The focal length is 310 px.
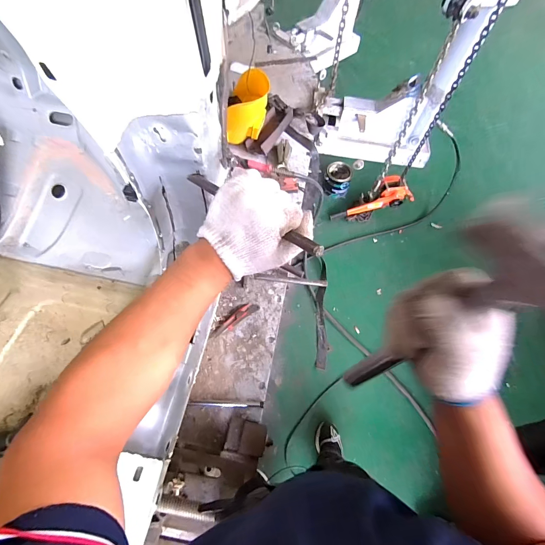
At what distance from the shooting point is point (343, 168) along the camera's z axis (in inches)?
74.72

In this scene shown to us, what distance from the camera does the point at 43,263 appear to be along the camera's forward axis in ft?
2.325

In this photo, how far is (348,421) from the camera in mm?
1440

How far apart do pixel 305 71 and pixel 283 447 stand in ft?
6.185

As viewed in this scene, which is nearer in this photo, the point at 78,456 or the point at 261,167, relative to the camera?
the point at 78,456

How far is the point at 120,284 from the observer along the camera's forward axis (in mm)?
686

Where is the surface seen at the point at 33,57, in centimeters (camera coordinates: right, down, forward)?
(-20.0, -17.9, 26.3)

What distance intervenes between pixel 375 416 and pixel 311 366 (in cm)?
36.3

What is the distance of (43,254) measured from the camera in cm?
71.7

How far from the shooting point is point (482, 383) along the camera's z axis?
29.5cm

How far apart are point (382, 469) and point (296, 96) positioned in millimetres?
1853

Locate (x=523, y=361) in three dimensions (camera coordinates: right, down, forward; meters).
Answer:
(1.219, 0.431, 1.464)

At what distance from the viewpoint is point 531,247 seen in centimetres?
19.1

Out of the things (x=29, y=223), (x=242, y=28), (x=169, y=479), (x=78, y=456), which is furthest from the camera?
(x=242, y=28)

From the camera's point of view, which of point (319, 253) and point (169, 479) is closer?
point (319, 253)

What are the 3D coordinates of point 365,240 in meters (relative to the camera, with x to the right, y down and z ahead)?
(0.545, -0.186, 1.790)

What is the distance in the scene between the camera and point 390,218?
187.6 cm

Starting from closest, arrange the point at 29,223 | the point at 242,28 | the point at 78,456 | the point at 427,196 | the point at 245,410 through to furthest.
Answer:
1. the point at 78,456
2. the point at 29,223
3. the point at 245,410
4. the point at 242,28
5. the point at 427,196

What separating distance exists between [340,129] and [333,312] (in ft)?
3.084

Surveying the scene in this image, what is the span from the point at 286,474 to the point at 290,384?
0.357 meters

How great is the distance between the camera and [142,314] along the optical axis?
315mm

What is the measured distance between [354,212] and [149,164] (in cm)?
157.2

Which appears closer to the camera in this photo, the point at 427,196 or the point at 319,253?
the point at 319,253
